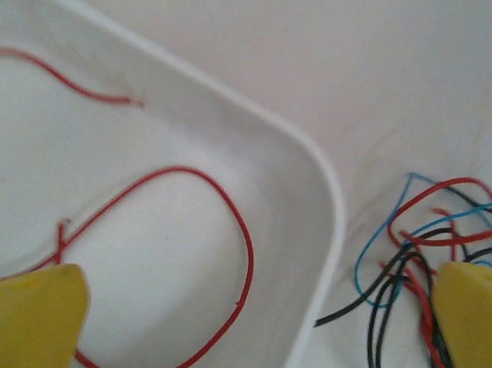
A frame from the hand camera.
How far sideways must you move the gripper to be aligned with the white plastic tray at column 44, row 152? I need it in centimetres. Positive means right.
-12.3
With 15 cm more along my pointing direction, would I still be short of the white plastic tray at column 44, row 152? True or false?
False
